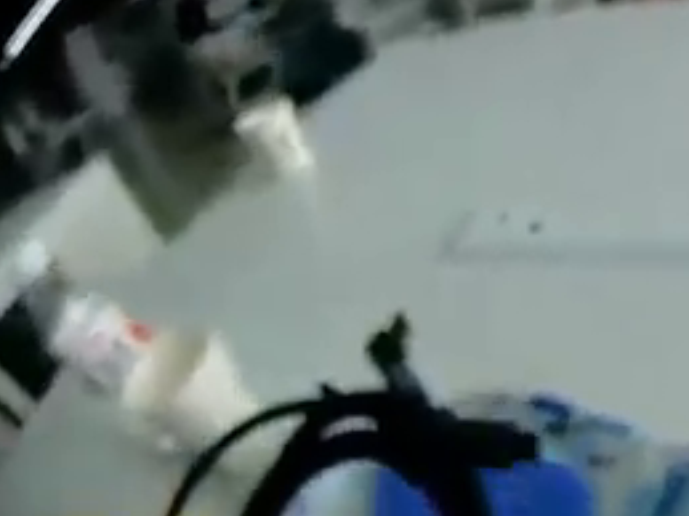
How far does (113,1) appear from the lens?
15.226ft

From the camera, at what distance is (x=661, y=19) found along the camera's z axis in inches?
24.04

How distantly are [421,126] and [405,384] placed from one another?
1.695ft

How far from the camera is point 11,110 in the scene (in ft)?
14.818

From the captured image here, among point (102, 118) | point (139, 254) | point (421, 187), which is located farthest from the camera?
point (102, 118)

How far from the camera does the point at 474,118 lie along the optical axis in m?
0.578

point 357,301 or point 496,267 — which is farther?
point 357,301

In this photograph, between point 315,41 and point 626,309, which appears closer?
point 626,309

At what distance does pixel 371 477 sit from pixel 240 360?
0.188m

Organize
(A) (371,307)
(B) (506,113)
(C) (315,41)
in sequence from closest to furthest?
1. (A) (371,307)
2. (B) (506,113)
3. (C) (315,41)

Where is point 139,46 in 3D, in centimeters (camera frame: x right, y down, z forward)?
(-199.9, -199.7, 486.5)

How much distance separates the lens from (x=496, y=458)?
0.123 m

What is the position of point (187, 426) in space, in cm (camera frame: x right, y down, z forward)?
(-9.0, 9.0, 29.9)

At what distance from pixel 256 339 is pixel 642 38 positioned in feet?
1.799

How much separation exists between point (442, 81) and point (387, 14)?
2.169 meters

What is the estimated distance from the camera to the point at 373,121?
0.720m

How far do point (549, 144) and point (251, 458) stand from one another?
0.348m

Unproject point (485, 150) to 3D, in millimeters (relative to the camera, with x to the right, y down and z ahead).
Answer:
(127, -102, 508)

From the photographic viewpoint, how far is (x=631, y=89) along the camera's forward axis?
0.484 metres

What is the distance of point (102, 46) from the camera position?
475.1cm

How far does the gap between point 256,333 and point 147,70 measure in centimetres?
518.8

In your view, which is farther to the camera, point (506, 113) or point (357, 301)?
point (506, 113)

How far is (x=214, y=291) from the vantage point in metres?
0.549
